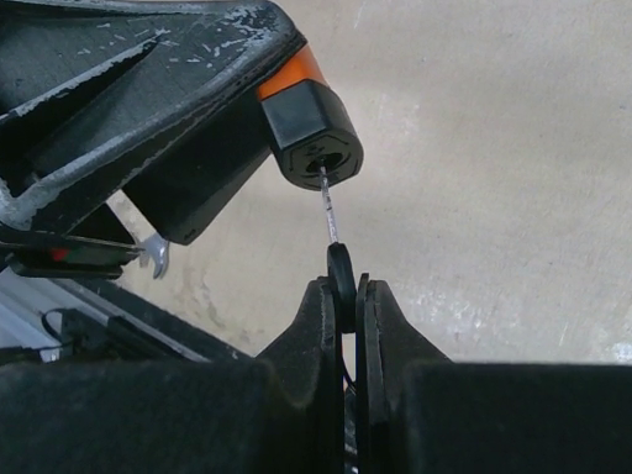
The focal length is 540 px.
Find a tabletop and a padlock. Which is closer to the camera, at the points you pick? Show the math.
Tabletop: pixel (630, 203), depth ~ 26.7 cm
Padlock: pixel (312, 136), depth ~ 14.0 cm
Comparison: 14.0 < 26.7
Closer: padlock
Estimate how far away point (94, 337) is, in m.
0.524
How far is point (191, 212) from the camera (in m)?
0.189
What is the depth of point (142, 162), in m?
0.136
